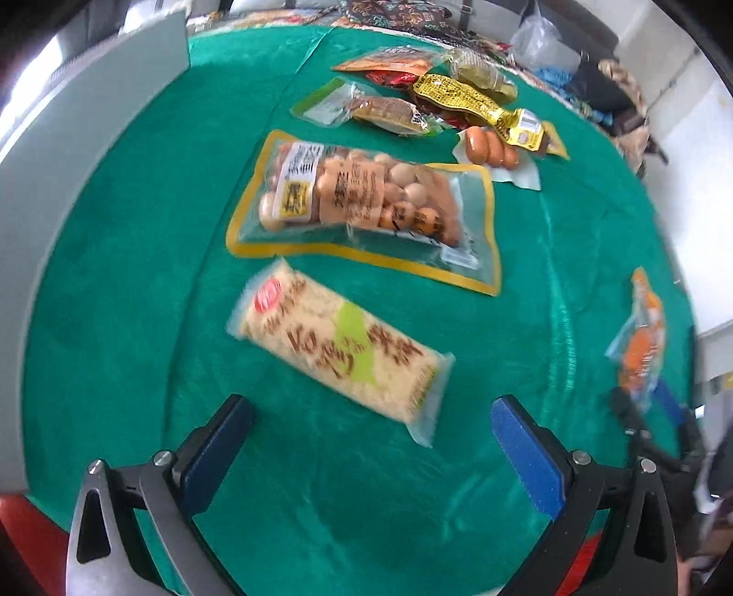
1. What is the depth value of the rice cracker pack located at (341, 350)?
about 11.5 centimetres
2. For the log: distance between the spot at (284, 86) and the yellow-edged egg bag located at (366, 206)?
about 19.3 centimetres
3. Quick one: the yellow-edged egg bag located at (366, 206) or the spot at (253, 505), which is farther out from the camera?
the yellow-edged egg bag located at (366, 206)
4. What's the camera's distance to the spot at (130, 321)?
about 11.0 centimetres
5. What depth would a depth sensor at the camera report for the green desk located at (137, 256)?
about 12.2 centimetres
